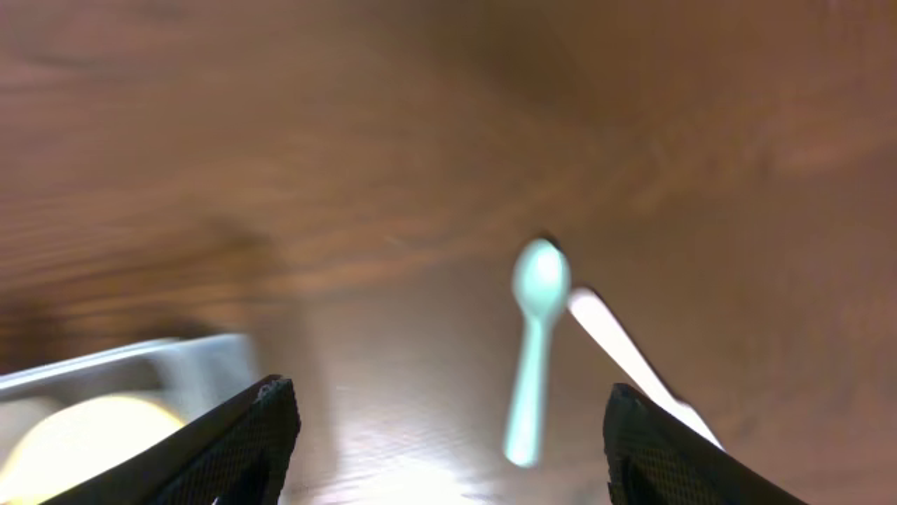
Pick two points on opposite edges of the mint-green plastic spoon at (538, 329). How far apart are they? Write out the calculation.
Real size ≈ 16.5 cm
Endpoints: (532, 467), (543, 240)
Apparent size = √((543 − 532)² + (467 − 240)²) = 227 px
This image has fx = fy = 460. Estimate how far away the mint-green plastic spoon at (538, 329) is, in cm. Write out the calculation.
Depth = focal length × real size ÷ apparent size = 460 × 16.5 ÷ 227 = 33.4 cm
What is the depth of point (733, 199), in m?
0.33
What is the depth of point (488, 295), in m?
0.33
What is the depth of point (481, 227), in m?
0.33
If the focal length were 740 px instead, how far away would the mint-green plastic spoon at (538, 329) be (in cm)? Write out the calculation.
Depth = focal length × real size ÷ apparent size = 740 × 16.5 ÷ 227 = 53.8 cm
